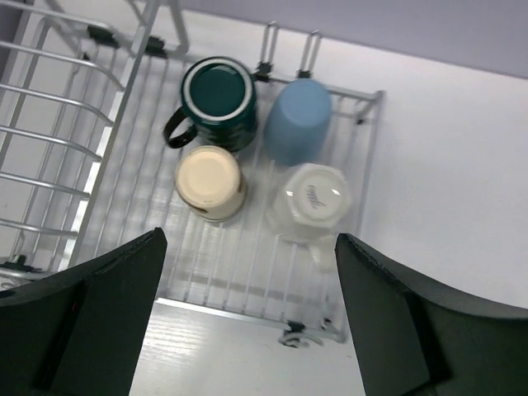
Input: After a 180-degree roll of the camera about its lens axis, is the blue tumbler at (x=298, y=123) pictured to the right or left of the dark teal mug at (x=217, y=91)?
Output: Left.
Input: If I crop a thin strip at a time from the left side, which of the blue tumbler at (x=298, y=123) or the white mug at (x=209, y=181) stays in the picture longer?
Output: The blue tumbler.
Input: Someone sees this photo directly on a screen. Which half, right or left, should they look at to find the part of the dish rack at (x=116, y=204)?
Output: Left.
